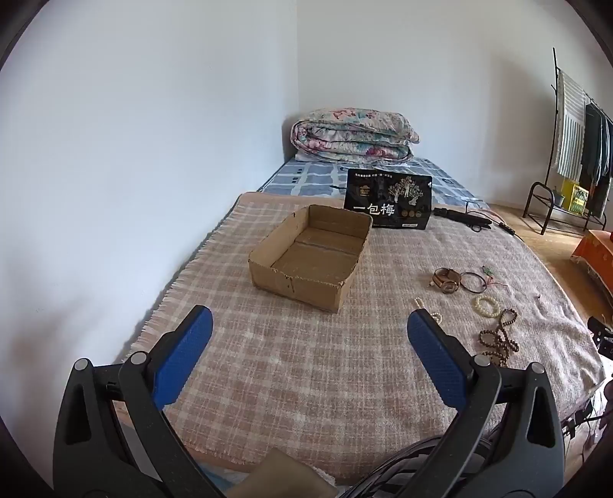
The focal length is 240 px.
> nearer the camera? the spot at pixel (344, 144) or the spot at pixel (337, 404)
spot at pixel (337, 404)
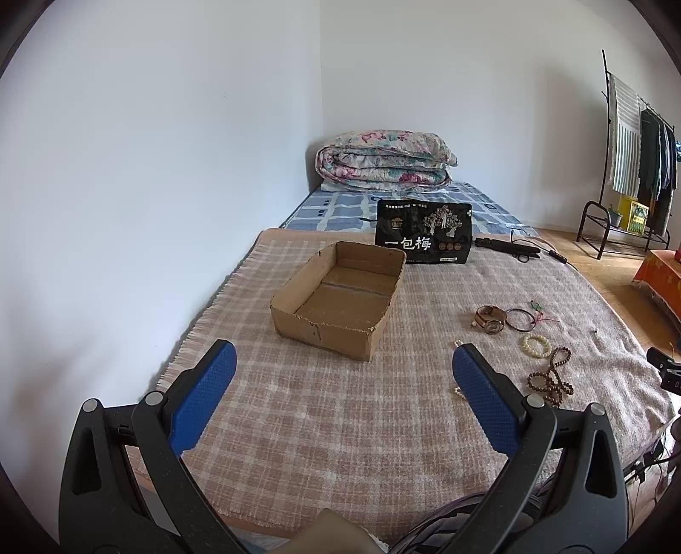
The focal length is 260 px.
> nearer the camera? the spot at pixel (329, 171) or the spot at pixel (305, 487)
spot at pixel (305, 487)
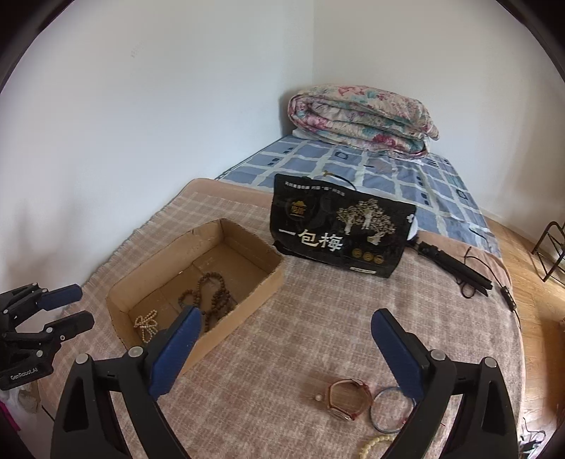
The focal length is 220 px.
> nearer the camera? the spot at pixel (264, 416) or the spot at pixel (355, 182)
spot at pixel (264, 416)
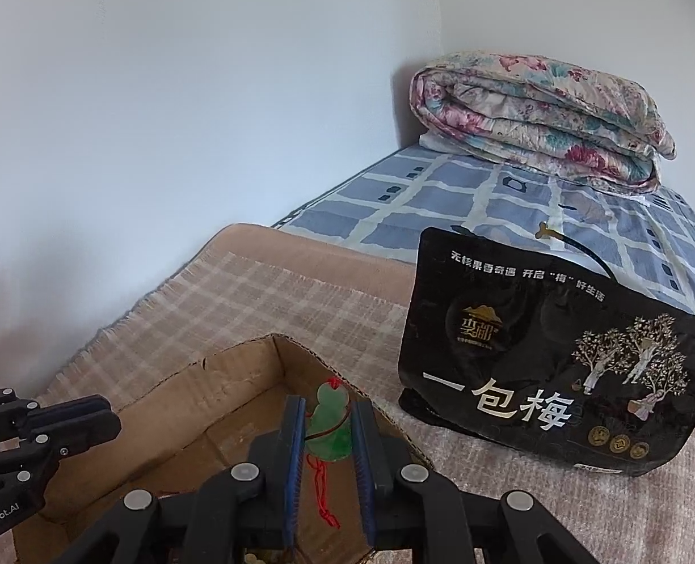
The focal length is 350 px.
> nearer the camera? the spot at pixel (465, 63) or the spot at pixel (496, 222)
spot at pixel (496, 222)
